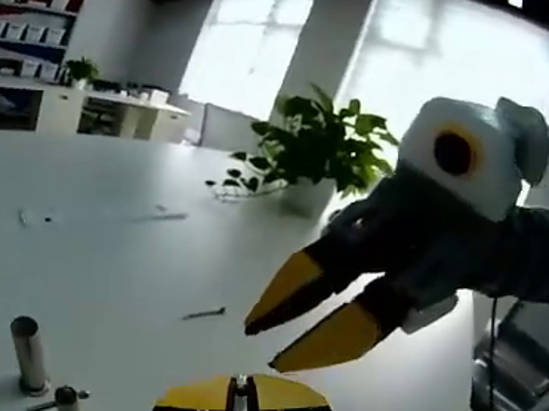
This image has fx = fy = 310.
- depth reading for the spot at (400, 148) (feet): 0.6
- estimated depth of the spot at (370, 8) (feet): 8.2
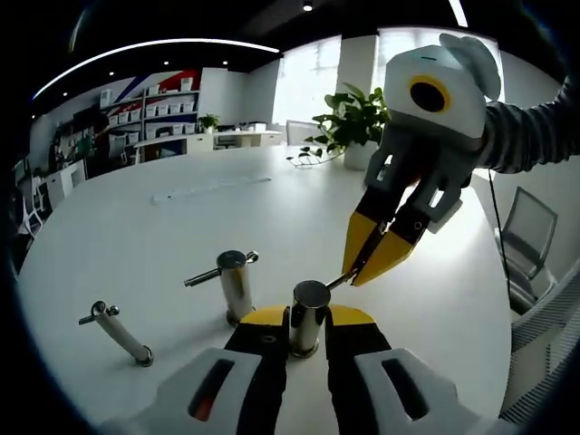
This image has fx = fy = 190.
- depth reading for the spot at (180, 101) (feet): 11.2
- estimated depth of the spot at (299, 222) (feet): 1.0
